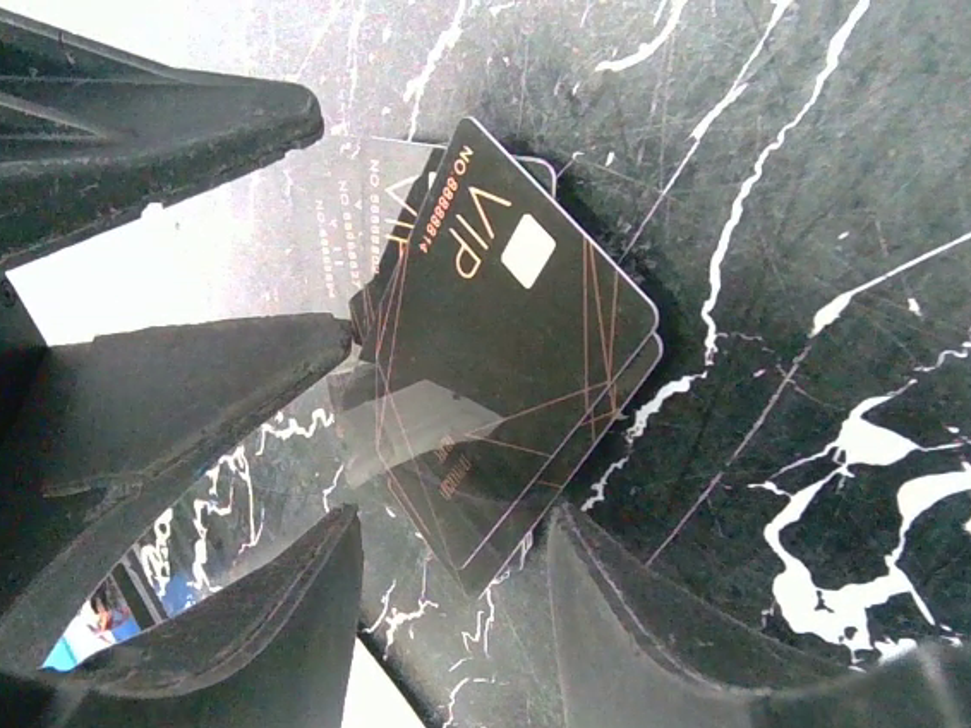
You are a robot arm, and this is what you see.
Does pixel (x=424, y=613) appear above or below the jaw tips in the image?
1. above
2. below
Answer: 2
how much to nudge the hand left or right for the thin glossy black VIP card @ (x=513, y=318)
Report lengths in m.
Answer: right by 0.012 metres
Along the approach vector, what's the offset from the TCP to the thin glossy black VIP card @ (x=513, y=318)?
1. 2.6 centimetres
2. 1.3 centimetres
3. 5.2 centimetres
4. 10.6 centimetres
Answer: 1
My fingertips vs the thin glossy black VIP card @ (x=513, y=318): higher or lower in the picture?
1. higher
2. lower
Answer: 2
